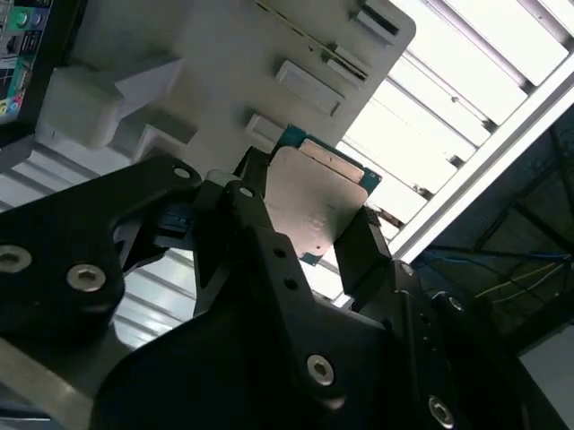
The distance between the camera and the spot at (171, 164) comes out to 4 in.
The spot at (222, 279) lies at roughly 4 in from the camera.
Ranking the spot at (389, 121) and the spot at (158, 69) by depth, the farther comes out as the spot at (389, 121).
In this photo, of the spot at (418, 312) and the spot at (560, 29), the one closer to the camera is the spot at (418, 312).
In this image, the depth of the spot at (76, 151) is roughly 12 in.
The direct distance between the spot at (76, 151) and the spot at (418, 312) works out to 13 in.
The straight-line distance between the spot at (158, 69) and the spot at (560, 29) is 12 in.
